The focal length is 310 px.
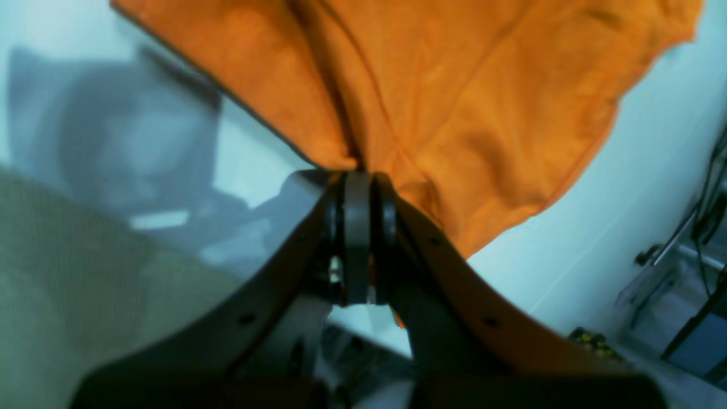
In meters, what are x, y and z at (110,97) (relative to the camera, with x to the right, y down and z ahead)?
(-0.073, -0.031, 0.088)

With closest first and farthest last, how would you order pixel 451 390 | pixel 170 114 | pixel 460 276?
pixel 451 390 < pixel 460 276 < pixel 170 114

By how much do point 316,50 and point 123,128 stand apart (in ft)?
0.210

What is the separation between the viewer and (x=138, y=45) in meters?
0.086

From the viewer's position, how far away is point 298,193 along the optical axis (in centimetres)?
13.6

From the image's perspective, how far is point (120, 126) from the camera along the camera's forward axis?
9.3cm

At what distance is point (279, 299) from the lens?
0.204 ft

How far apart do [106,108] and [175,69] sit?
0.88 inches

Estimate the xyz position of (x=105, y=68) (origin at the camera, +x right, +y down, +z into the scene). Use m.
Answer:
(-0.071, -0.038, 0.085)

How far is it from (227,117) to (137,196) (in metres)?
0.040

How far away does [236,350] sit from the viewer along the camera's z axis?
49mm

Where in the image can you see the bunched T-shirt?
(455, 84)

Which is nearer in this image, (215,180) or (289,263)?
(289,263)

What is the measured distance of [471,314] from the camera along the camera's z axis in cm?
5.8

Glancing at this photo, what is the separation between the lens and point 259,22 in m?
0.093

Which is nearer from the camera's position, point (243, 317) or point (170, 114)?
point (243, 317)

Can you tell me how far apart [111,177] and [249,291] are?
0.231 feet

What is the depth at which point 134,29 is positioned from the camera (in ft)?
0.276
